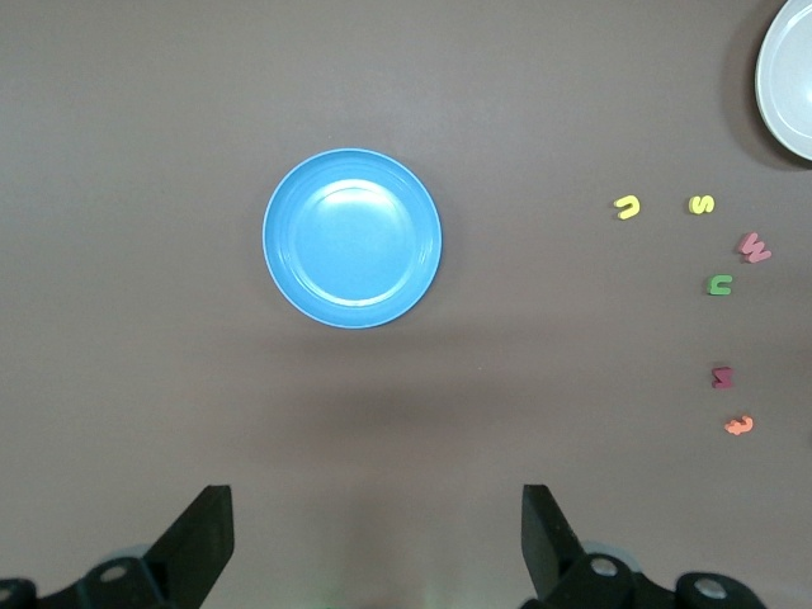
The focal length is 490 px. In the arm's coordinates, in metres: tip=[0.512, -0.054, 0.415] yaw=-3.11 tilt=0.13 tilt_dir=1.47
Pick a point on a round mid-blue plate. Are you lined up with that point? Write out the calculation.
Round mid-blue plate: pixel (350, 229)
Going straight down, the gripper lands at: (406, 286)
Error right in the picture: about -0.063 m
Error up in the picture: about 0.066 m
Picture right, in the arm's axes = (cos(yaw), sin(yaw)) = (cos(-3.11), sin(-3.11)) = (-1.000, -0.032)
Picture up, in the arm's axes = (-sin(yaw), cos(yaw)) = (0.032, -1.000)
Move = error right * picture right + error up * picture up = -0.063 * (-1.000, -0.032) + 0.066 * (0.032, -1.000) = (0.065, -0.064) m
Goal = tip + move = (0.512, -0.054) + (0.065, -0.064) = (0.577, -0.118) m
Length of the move = sqrt(0.065^2 + (-0.064)^2) = 0.091 m
Lined up (within 0.02 m)? 0.091 >= 0.02, so no
